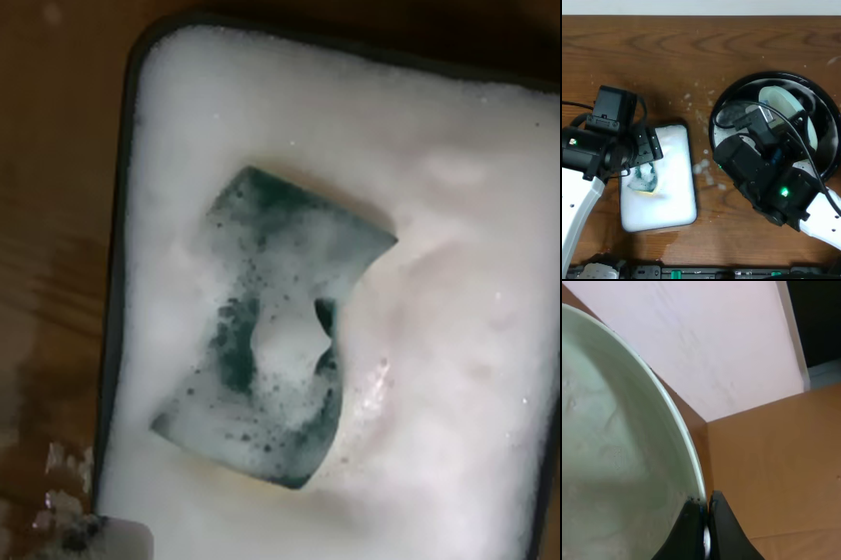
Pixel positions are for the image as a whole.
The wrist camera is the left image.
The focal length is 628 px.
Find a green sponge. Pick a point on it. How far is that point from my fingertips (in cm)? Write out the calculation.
Where the fingertips would meet: pixel (364, 553), depth ≈ 9.5 cm
Green sponge: pixel (273, 331), depth ≈ 24.2 cm
Forward = object depth - fingertip depth = 24.2 - 9.5 = 14.7 cm
Right of the fingertips ≈ -3.6 cm
Down from the fingertips ≈ -3.4 cm
Distance = sqrt(forward^2 + right^2 + down^2) = sqrt(14.7^2 + (-3.6)^2 + (-3.4)^2) = 15.5 cm
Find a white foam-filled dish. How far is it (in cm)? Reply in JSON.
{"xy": [519, 273], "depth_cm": 25.5}
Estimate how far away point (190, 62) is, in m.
0.23
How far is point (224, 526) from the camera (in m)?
0.26
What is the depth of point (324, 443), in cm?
25.7
